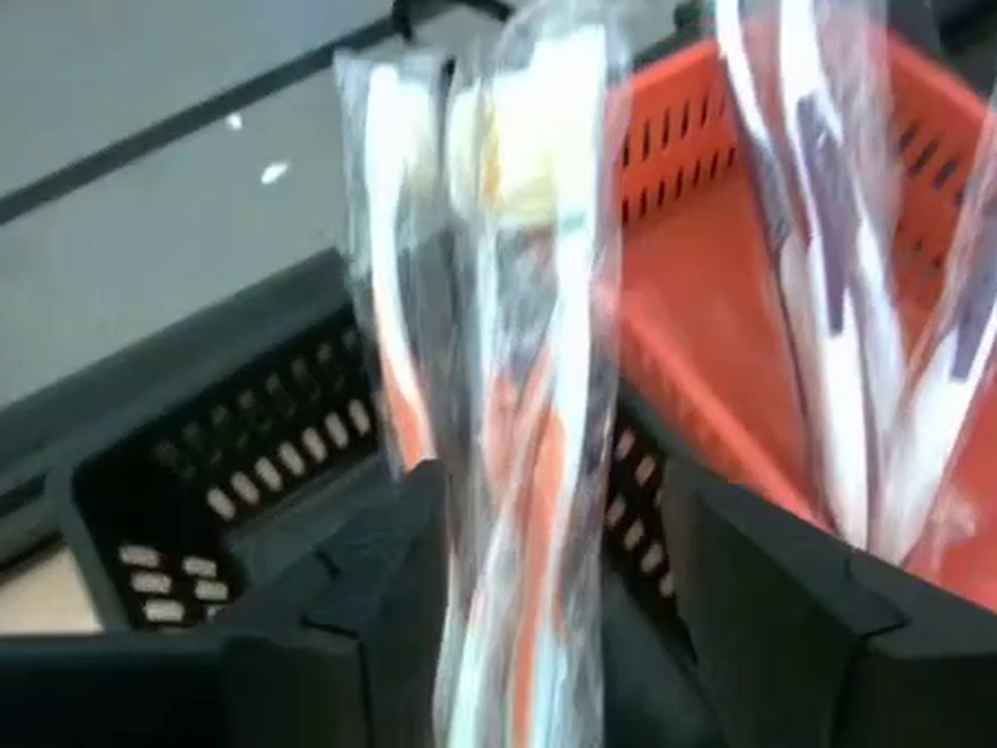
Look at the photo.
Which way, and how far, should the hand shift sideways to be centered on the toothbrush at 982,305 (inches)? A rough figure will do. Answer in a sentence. For the fingers to line up with the toothbrush at 982,305, the hand should shift 4 in right.
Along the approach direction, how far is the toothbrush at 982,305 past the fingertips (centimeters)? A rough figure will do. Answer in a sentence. The axial distance from the jaws to the toothbrush at 982,305 is 6 cm.
